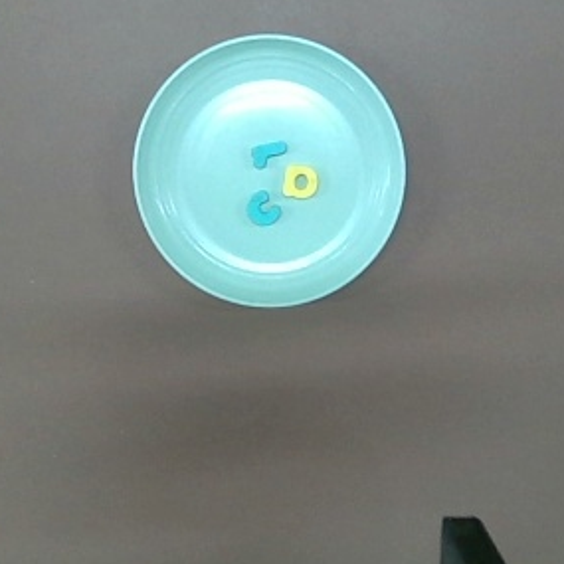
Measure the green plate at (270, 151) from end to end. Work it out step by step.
Real span ≈ 19.7 cm
Opposite edges: (133, 171), (404, 171)
Span in the image = 404 - 133 = 271 px
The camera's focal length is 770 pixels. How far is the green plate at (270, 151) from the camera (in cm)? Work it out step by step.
Depth = focal length * real span / span in the image = 770 * 19.7 / 271 = 56.0 cm
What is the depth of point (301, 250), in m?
0.582
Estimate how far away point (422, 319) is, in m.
0.596
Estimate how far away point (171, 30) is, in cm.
56.7
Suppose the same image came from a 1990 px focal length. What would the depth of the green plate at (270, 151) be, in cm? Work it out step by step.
Depth = focal length * real span / span in the image = 1990 * 19.7 / 271 = 144.7 cm
